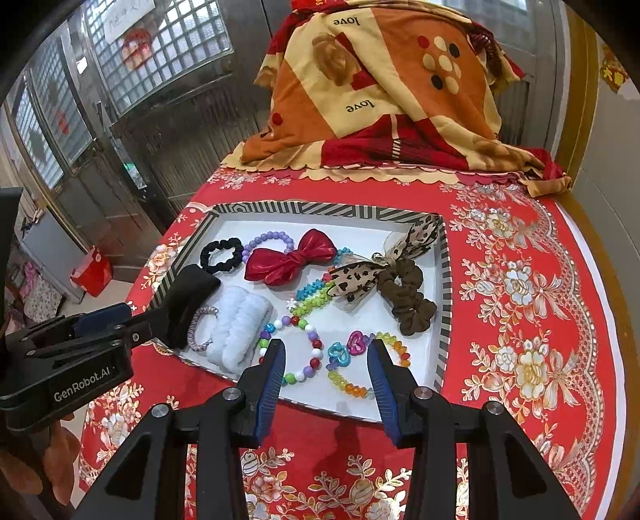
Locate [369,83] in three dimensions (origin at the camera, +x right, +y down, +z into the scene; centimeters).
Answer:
(9.6, -41.5, 37.7)

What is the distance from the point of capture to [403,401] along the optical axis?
76 millimetres

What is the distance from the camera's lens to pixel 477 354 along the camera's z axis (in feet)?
0.66

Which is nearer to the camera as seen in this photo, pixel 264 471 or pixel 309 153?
pixel 264 471

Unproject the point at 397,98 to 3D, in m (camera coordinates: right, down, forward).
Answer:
(0.147, -0.363, 0.367)

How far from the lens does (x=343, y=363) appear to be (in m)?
0.22

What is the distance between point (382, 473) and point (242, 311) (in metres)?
0.20

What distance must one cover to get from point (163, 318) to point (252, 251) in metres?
0.16

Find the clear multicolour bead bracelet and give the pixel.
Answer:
(358, 391)

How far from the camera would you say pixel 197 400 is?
0.22 m

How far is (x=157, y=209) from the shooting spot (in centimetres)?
103.9

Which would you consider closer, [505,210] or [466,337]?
[466,337]

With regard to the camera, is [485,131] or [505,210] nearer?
[505,210]

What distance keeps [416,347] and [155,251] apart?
0.42m

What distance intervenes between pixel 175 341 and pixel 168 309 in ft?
0.13

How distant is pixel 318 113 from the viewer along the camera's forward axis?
0.43m

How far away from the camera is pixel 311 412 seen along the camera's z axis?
7.86 inches

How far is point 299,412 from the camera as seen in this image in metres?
0.20
